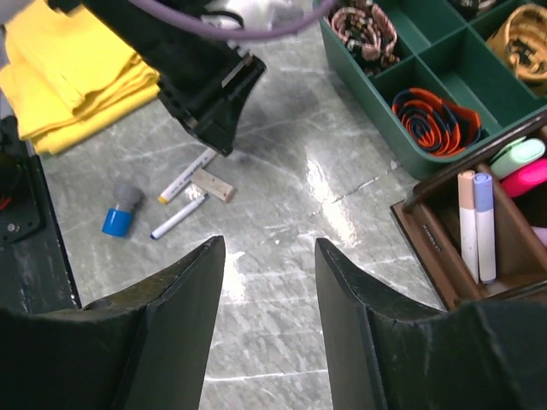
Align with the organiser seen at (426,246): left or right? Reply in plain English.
The answer is right.
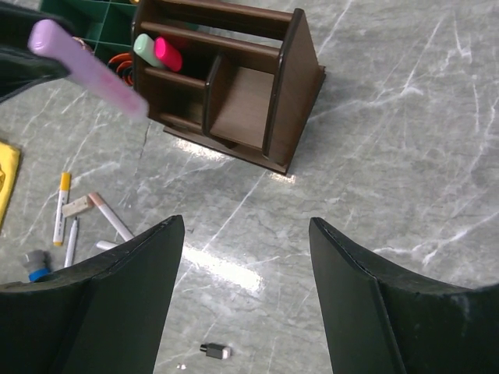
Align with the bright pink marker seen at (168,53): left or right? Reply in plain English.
The answer is left.
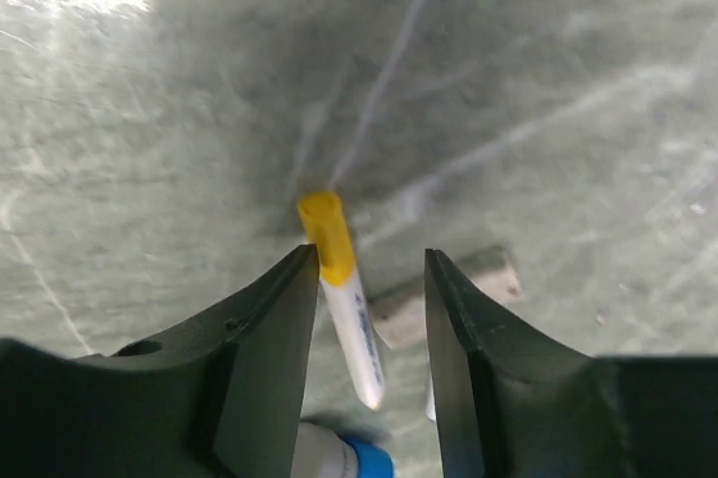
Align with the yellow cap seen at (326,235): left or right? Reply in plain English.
The answer is left.
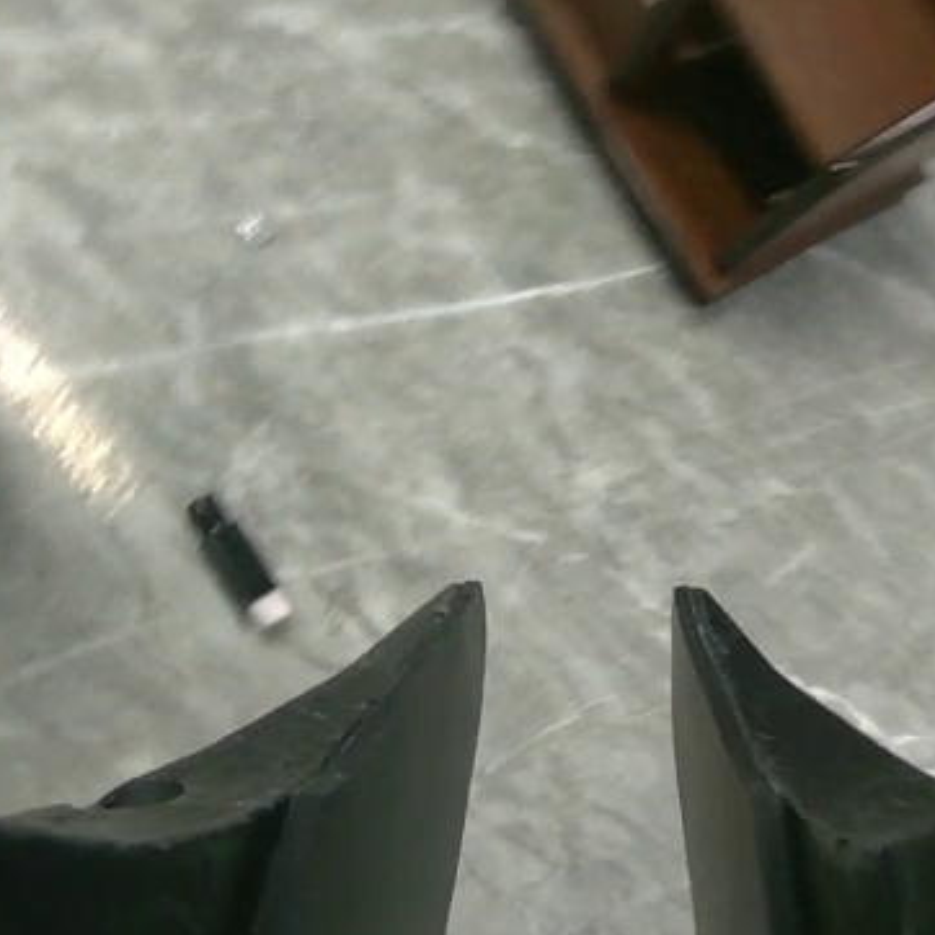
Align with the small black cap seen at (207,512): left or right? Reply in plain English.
The answer is left.
